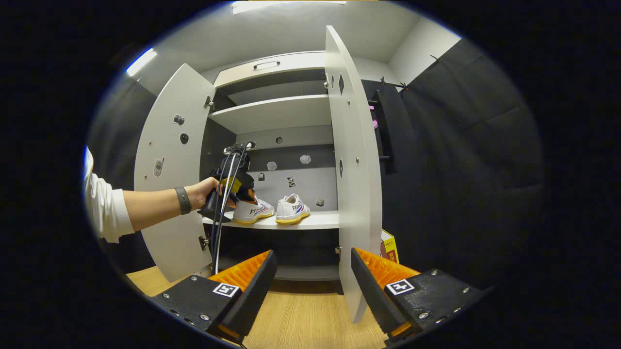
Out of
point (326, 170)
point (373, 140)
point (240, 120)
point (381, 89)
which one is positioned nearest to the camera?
point (373, 140)

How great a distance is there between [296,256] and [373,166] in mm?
548

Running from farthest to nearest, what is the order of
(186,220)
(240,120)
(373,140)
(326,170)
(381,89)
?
(381,89)
(326,170)
(240,120)
(186,220)
(373,140)

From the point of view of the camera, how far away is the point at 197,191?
0.268 m

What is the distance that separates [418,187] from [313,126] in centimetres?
70.6

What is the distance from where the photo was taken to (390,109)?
2.780 feet

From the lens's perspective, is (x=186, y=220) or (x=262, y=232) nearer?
(x=186, y=220)

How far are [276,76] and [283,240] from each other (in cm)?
80.4

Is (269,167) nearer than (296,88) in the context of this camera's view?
No

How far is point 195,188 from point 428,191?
102.6 centimetres

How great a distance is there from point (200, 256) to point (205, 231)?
0.115 m

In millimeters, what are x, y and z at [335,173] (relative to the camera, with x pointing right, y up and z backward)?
(108, 23, -706)

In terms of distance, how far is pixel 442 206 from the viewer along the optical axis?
604mm

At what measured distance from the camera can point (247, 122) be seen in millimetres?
606

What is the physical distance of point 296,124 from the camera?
0.692m

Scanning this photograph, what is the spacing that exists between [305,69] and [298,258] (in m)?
0.819

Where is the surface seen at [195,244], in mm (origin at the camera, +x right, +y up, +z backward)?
(-395, -254, -370)

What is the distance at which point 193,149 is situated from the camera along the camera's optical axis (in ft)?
1.350

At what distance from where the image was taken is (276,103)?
47.7 cm

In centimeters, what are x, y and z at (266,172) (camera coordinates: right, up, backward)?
(-21.8, 3.0, -72.2)

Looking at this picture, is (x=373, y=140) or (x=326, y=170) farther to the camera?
(x=326, y=170)

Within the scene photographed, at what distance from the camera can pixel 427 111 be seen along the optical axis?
68.1 centimetres

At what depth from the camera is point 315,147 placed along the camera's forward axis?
0.719m
